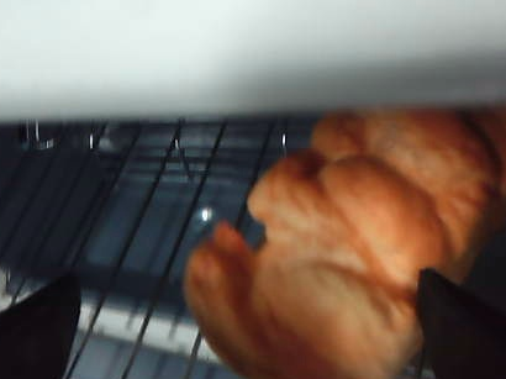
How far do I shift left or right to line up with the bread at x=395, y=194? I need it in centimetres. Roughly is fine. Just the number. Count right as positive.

3

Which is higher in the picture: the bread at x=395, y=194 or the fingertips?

the bread at x=395, y=194

